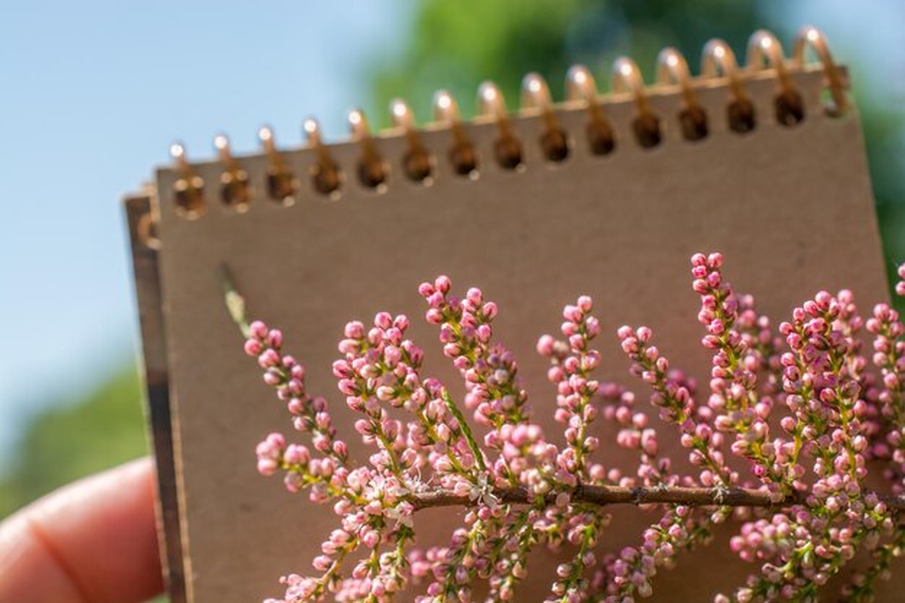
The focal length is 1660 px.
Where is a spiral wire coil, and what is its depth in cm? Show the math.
Pixel: (541, 107)
Endpoints: (177, 188), (836, 67)
Size in the image = √((836 − 177)² + (188 − 67)²) = 670 px
Physical size ≈ 9.1 cm
Distance from the camera = focal length × physical size / size in the image = 1660 × 9.1 / 670 = 22.5 cm
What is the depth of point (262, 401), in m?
0.223
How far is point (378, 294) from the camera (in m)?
0.224
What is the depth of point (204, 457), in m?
0.222
